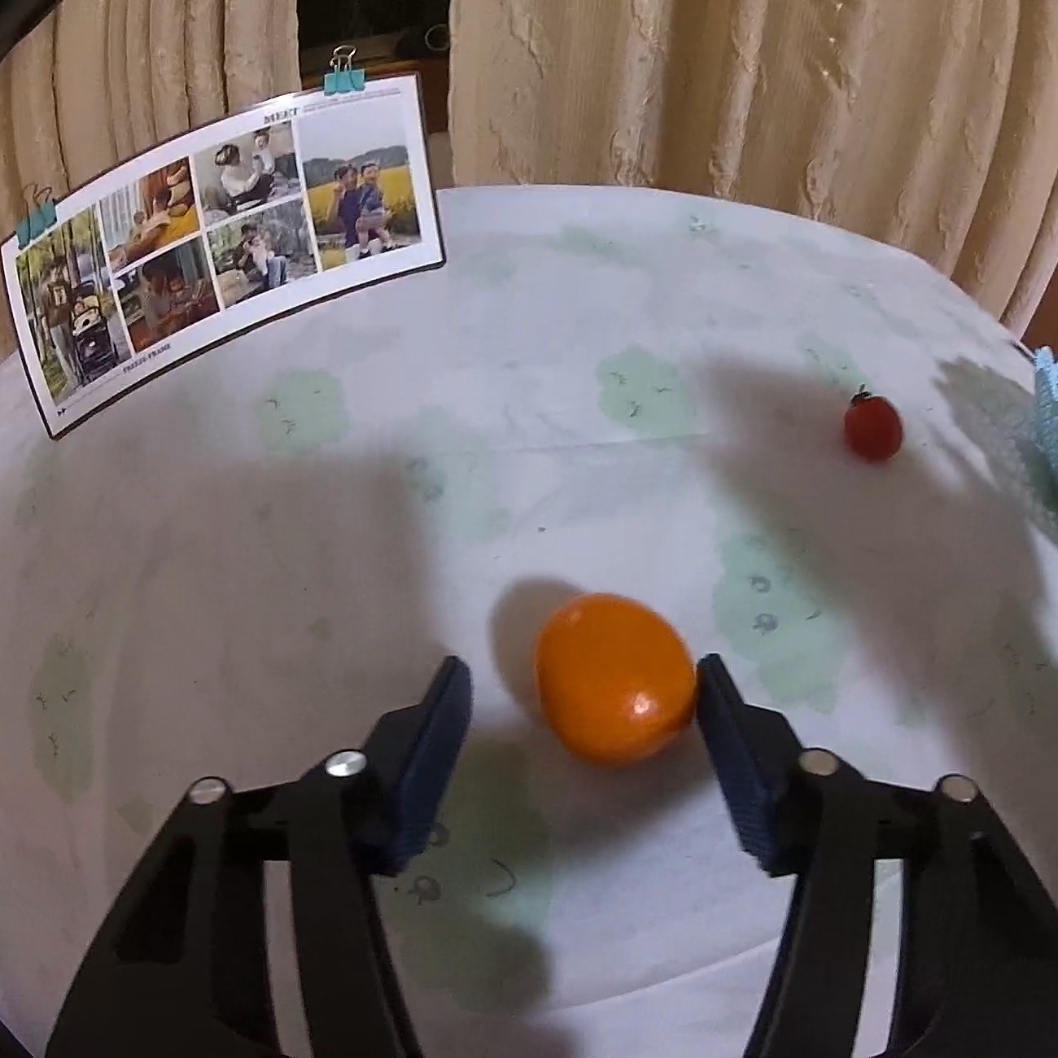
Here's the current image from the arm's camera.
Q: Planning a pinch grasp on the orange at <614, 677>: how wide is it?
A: 4cm
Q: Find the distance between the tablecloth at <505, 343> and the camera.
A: 22cm
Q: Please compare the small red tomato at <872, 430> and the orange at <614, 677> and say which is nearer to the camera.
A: the orange
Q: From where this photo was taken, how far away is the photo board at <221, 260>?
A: 20cm
